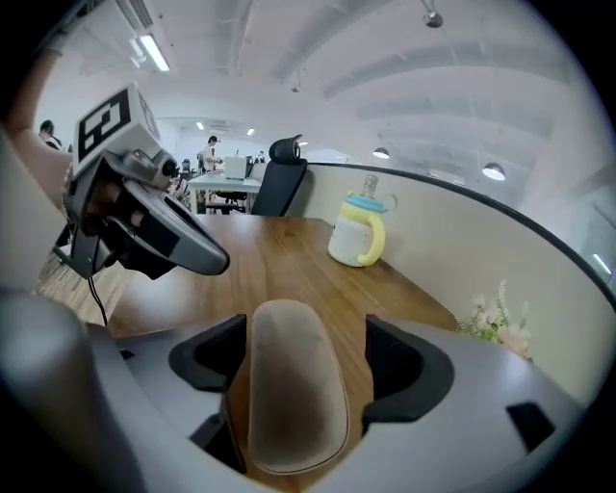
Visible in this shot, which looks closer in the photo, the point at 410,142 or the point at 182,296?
the point at 182,296

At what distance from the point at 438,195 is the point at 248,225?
55.0cm

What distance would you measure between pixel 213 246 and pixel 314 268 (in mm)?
227

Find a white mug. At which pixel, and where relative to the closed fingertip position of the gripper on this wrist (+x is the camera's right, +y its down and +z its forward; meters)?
(358, 231), offset (0.119, -0.079, 0.199)

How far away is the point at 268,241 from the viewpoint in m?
0.379

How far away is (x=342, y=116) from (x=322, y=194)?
463.5cm

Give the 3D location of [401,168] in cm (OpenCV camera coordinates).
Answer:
(343.3, -273.3, 437.1)

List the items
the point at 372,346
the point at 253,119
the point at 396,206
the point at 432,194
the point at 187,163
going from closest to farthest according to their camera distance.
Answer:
the point at 372,346, the point at 432,194, the point at 396,206, the point at 253,119, the point at 187,163

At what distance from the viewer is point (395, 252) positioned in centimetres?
38.5

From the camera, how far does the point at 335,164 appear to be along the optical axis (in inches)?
24.51

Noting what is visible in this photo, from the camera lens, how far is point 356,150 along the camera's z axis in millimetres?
4148

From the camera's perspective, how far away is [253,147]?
12.884ft

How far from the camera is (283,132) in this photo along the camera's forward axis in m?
3.480

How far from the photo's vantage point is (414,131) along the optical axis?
298.1 centimetres

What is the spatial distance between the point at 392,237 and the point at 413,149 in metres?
5.518

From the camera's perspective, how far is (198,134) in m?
3.480

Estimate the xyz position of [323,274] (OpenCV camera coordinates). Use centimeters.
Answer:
(3.4, 6.5, 29.2)

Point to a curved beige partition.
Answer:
(500, 251)

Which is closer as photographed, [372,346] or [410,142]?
[372,346]
